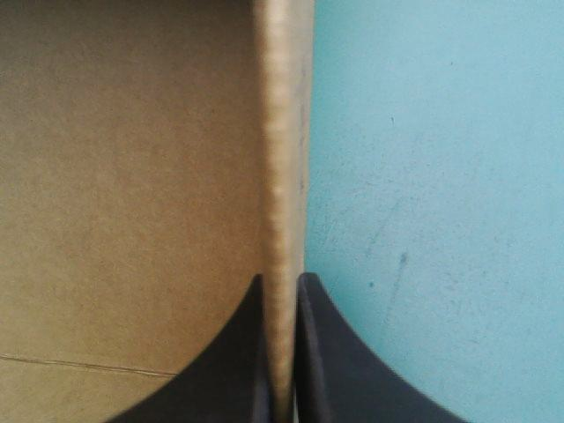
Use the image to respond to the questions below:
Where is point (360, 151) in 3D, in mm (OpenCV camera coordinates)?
(82, -41, 449)

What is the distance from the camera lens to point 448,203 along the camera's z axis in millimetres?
413

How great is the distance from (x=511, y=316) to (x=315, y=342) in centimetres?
34.8

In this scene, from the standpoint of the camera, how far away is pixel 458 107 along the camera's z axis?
44.6 centimetres

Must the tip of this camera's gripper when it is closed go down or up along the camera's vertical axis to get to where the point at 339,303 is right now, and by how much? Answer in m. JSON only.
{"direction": "down", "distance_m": 0.071}

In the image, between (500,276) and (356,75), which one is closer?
(500,276)

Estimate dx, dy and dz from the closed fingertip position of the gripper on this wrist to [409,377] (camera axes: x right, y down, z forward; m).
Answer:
(0.105, 0.124, 0.244)

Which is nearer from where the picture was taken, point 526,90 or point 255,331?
point 255,331

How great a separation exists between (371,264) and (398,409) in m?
0.351

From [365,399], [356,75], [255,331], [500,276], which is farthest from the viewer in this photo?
[356,75]

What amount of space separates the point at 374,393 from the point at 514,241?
14.80 inches

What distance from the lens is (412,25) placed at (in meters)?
0.492

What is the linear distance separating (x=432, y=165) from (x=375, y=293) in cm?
13.8

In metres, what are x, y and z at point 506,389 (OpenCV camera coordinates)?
(0.179, 0.159, 0.350)

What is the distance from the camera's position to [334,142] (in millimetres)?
458

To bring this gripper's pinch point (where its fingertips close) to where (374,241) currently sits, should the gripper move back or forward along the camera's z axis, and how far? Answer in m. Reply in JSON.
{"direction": "forward", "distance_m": 0.290}

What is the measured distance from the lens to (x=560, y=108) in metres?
0.426

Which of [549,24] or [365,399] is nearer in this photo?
[365,399]

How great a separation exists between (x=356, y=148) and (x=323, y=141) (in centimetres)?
3.5

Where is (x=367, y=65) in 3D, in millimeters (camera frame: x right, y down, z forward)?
(96, -139, 484)

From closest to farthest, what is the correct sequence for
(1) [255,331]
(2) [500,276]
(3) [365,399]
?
(3) [365,399] → (1) [255,331] → (2) [500,276]

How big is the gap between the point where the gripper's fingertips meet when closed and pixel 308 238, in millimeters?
304

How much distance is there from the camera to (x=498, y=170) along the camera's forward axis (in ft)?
1.363

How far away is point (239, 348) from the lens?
8.2 cm

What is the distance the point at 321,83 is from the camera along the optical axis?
19.18 inches

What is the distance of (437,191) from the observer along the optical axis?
1.374 feet

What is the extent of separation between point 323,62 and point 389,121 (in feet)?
0.350
